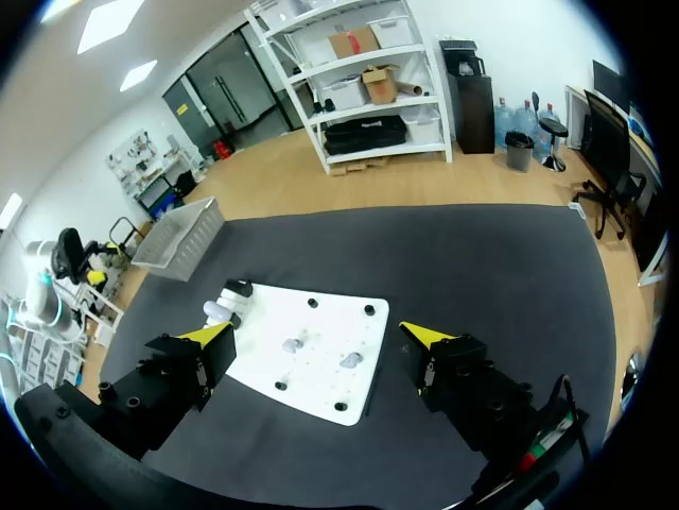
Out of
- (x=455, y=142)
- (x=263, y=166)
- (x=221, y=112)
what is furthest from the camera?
(x=221, y=112)

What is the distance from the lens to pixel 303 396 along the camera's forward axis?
0.22 meters

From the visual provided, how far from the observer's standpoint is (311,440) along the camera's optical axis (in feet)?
0.61

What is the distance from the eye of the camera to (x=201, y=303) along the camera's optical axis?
1.335 ft

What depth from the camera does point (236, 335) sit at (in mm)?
316

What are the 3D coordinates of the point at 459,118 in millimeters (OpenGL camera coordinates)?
(1148, 1104, -1422)

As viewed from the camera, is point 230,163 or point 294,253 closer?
point 294,253

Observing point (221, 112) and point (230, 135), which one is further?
point (230, 135)

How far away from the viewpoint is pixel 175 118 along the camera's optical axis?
345.1cm

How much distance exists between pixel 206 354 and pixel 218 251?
0.49m

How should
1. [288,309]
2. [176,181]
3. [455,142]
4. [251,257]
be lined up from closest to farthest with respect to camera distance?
1. [288,309]
2. [251,257]
3. [455,142]
4. [176,181]

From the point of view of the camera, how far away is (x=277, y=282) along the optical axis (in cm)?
36.9

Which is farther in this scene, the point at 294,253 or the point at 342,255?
the point at 294,253

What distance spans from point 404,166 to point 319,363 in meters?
1.87

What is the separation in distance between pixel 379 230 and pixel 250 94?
4.09 m

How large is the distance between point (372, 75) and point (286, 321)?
1592 millimetres

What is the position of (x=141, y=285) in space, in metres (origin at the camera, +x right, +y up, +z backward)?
(-0.636, -0.129, -0.581)

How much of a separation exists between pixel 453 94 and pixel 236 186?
2.82m

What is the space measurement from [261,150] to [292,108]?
905 mm

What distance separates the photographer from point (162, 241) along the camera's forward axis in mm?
660

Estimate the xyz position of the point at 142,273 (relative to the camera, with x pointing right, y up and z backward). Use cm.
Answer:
(-252.4, -35.1, -234.5)

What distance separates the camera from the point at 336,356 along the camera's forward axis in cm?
24.6

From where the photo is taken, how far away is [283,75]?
1362 millimetres
